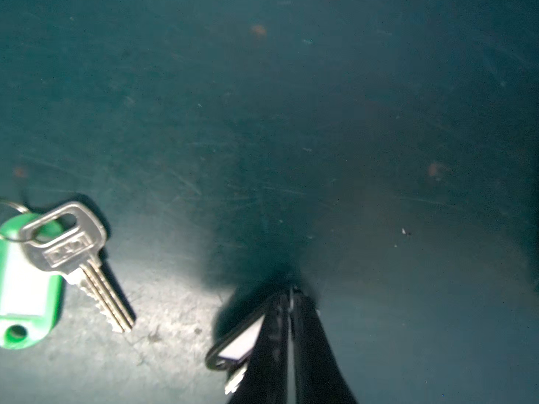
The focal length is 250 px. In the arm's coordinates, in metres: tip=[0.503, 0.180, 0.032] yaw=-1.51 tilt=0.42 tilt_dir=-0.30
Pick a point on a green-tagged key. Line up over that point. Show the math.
Green-tagged key: at (21, 302)
Going straight down, the gripper lands at: (287, 295)
Gap right in the image ~ -0.102 m
Gap up in the image ~ 0.007 m, after correcting for the viewing angle (in raw pixels, the point is below the landing spot)
Image right, in the arm's axes = (cos(yaw), sin(yaw)) = (cos(-1.51), sin(-1.51)) = (0.061, -0.998)
Image up, in the arm's axes = (-sin(yaw), cos(yaw)) = (0.998, 0.061)
Move = gap right * image right + gap up * image up = -0.102 * (0.061, -0.998) + 0.007 * (0.998, 0.061) = (0.001, 0.102) m
Target = tip + move = (0.503, 0.180) + (0.001, 0.102) = (0.504, 0.282) m
Distance to move = sqrt(0.001**2 + 0.102**2) = 0.102 m
Lined up before moving (within 0.02 m)? 0.102 >= 0.02, so no
